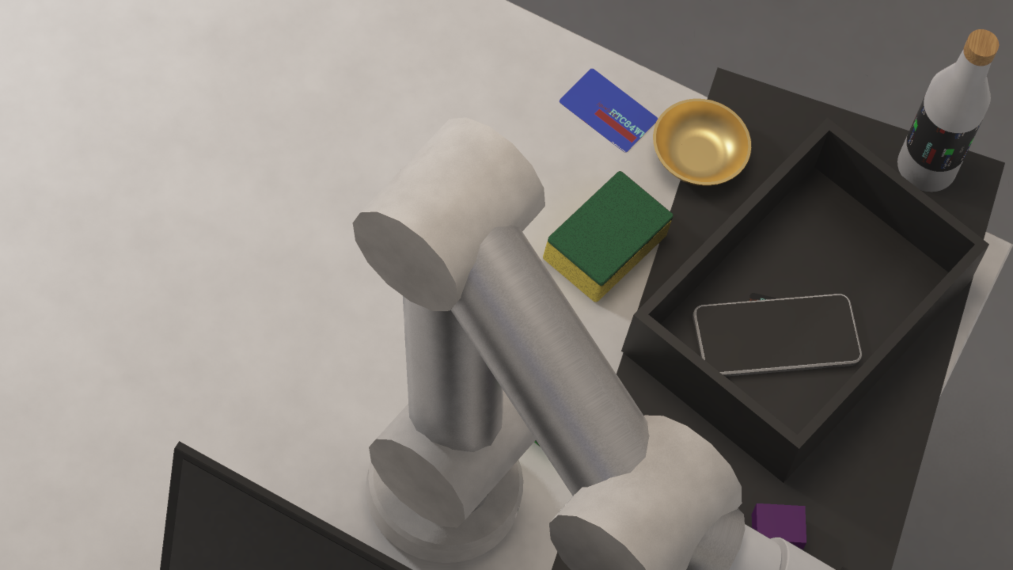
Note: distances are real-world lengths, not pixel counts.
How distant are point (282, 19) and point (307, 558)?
81.7cm

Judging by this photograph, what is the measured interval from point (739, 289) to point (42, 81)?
703 millimetres

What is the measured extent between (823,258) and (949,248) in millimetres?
122

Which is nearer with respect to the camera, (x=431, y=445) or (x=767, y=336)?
(x=431, y=445)

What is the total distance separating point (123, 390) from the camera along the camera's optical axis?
3466 millimetres

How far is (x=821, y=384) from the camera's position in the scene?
3.560 metres

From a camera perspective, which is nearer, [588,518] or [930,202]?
[588,518]

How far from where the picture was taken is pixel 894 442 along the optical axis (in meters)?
3.544

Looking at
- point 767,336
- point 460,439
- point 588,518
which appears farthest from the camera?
point 767,336

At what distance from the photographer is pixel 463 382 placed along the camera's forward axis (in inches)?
126.12

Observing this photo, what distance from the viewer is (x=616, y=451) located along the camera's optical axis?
3.002 m

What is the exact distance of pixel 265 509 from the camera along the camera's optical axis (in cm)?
298.7

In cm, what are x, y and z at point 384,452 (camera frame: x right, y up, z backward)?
(-10.9, -14.9, -332.7)

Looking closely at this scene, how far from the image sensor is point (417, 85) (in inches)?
144.18

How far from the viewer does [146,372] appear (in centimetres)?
347.8

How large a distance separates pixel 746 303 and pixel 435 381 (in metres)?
0.479

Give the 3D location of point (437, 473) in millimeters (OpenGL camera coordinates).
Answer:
(-61, -166, -3287)
